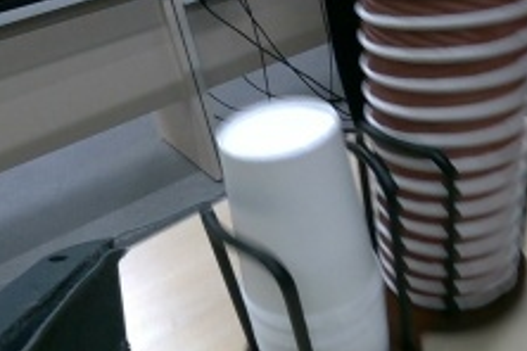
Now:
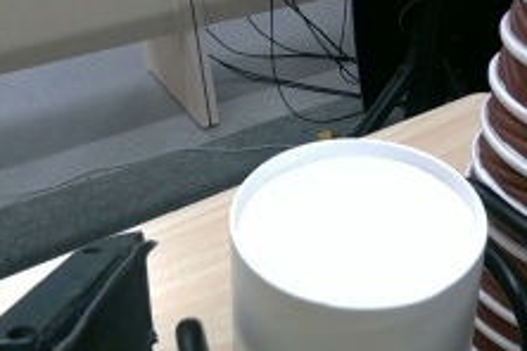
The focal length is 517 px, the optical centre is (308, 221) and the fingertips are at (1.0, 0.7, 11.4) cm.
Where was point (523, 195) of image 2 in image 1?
[389, 124]
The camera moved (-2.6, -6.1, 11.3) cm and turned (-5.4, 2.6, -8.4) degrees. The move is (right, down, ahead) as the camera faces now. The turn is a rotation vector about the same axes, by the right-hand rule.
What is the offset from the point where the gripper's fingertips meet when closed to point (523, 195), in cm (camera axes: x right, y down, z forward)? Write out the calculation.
In image 1: (389, 124)
Lens distortion: small
Without the rotation = (389, 124) rotated by (5.4, -2.6, 8.4) degrees = (384, 85)
Parallax in x = 384 - 523 = -139 px
Pixels from centre = 384 - 308 = 76 px
Depth = (focal length * move right - pixels from centre * move ahead) / parallax = (517 * (-2.6) - 76 * 11.3) / (-139) = (-1344.2 - 858.8) / (-139) = -2203 / (-139) = 15.8 cm
Right of the camera = (x - centre x) * depth / focal length = (523 - 308) * 15.8 / 517 = 6.6 cm
Down from the camera = (y - centre y) * depth / focal length = (195 - 221) * 15.8 / 517 = -0.8 cm
From the fingertips = (right, down, depth) - fingertips = (6.6, -0.8, 15.8) - (1.0, 0.7, 11.4) = (5.6, -1.5, 4.4) cm
Would closing now pinch that exact spot? no
